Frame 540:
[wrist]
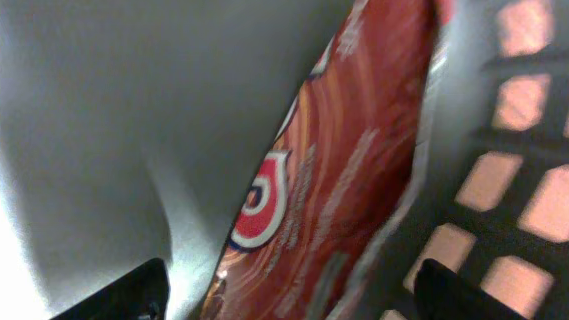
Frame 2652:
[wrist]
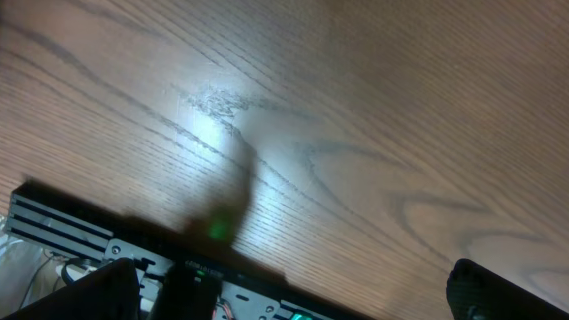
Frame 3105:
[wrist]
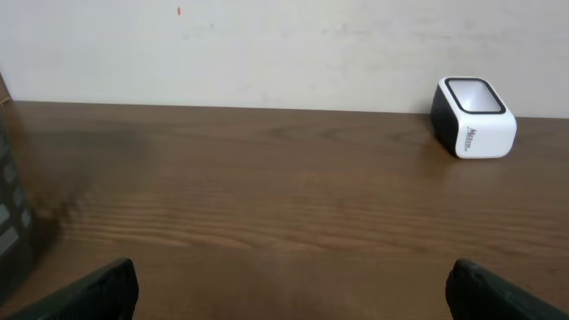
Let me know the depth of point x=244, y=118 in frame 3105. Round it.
57cm

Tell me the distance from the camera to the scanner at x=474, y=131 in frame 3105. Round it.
44cm

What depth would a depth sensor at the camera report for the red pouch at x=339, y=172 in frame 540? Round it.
10cm

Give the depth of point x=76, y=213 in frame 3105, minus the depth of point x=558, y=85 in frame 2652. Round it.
8cm

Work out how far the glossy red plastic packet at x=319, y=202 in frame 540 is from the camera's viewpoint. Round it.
10cm

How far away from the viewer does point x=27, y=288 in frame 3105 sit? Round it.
28cm

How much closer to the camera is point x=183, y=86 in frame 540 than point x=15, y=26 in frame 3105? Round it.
45cm

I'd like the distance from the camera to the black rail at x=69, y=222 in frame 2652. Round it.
34cm

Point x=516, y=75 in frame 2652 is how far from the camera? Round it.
28cm

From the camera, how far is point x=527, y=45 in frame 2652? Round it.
27cm

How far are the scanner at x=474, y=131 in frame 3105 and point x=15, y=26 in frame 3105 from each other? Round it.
73cm

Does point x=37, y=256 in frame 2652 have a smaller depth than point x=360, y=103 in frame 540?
no

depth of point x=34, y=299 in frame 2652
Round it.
42cm

